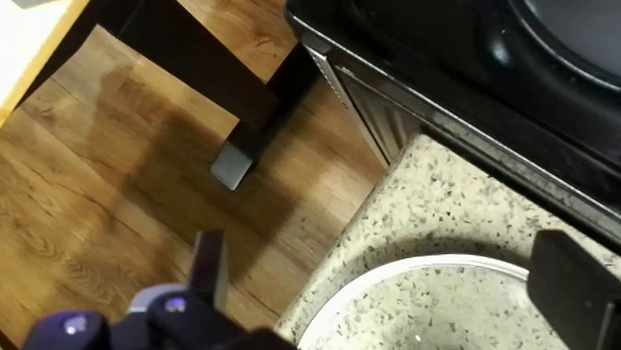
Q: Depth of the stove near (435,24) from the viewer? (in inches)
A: Approx. 11.8 in.
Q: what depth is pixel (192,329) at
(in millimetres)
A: Approx. 106 mm.
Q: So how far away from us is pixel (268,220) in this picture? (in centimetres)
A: Approx. 124.5 cm.
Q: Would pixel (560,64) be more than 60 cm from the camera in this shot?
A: No.
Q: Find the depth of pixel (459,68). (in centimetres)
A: Approx. 29.1 cm.
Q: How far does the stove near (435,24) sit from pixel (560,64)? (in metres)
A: Approx. 0.064 m.
